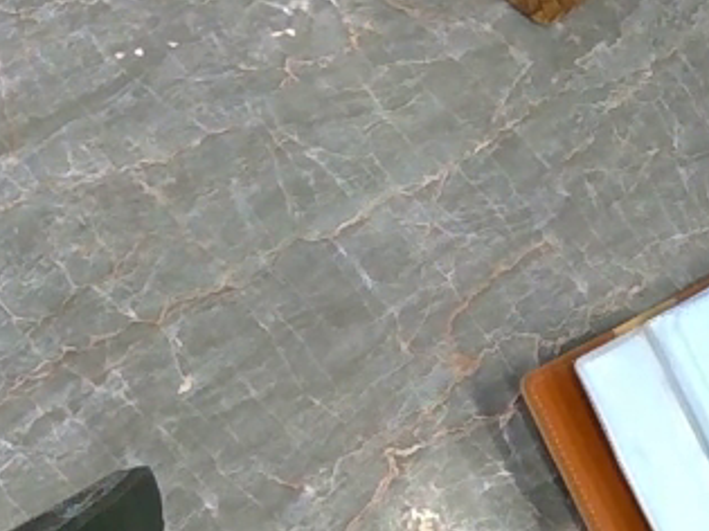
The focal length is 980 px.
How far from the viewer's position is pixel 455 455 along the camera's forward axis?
1.217 ft

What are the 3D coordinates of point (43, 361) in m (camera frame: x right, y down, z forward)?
(-0.108, 0.034, 0.352)

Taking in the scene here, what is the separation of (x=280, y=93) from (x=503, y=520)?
191 millimetres

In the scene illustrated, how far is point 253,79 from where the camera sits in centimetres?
40.2

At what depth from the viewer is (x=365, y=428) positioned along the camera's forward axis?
1.206 feet

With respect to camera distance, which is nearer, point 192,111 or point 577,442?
point 577,442

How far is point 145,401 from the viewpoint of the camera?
0.355 m

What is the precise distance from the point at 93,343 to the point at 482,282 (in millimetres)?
151

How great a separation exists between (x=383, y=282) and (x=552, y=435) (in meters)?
0.091

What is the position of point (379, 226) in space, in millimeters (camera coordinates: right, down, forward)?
(11, -15, 394)

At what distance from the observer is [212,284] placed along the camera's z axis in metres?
0.373

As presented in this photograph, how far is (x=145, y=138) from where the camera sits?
1.264 ft

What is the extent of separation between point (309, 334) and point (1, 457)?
0.116 meters

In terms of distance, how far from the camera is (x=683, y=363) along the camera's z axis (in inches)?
15.30

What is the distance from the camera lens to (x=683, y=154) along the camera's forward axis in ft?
1.426

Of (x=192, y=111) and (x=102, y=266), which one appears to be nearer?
(x=102, y=266)

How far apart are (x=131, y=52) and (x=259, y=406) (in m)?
0.145

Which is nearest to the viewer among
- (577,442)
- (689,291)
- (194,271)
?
(577,442)

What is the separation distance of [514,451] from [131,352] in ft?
0.490

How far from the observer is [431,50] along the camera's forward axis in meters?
0.423

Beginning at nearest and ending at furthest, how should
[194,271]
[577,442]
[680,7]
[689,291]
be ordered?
[577,442] < [194,271] < [689,291] < [680,7]

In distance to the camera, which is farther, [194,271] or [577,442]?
[194,271]

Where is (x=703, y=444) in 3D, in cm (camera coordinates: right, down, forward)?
(14.3, 7.3, 38.3)
